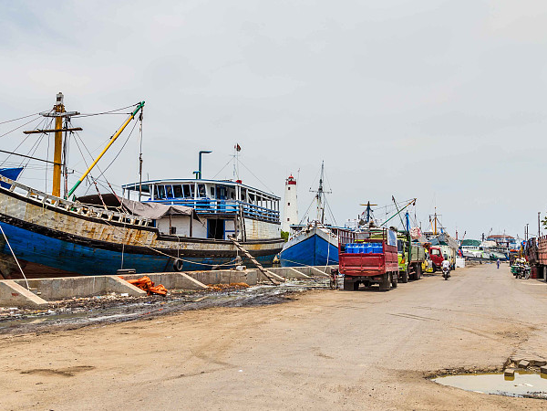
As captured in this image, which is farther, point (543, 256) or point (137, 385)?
point (543, 256)

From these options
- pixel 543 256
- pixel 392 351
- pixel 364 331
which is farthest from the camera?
pixel 543 256

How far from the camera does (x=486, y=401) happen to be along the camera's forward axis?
5.17 m

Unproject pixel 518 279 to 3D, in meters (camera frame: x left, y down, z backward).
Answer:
(-15.49, 4.71, -32.90)

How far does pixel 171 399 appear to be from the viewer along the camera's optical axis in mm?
5017

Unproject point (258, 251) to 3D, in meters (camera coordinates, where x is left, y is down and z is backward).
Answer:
(1.04, 3.16, -35.14)

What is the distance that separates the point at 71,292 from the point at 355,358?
10.7m

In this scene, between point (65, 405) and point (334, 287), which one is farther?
point (334, 287)

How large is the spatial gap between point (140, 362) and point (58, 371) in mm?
1049

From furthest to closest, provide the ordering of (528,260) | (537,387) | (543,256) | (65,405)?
(528,260), (543,256), (537,387), (65,405)

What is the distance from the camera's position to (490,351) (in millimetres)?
7841

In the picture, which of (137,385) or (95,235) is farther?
(95,235)

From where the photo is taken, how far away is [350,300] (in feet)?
53.7

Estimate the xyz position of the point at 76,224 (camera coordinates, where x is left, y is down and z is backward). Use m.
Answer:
(7.99, 0.76, -20.53)

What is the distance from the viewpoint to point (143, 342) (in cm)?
825

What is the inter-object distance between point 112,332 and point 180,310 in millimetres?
3877

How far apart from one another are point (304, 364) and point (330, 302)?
9059mm

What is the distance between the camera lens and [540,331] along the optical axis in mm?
9890

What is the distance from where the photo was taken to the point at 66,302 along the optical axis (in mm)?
14169

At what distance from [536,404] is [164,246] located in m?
21.3

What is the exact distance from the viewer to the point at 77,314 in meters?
12.4

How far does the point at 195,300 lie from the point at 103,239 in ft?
23.4

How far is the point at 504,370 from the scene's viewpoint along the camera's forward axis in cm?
657
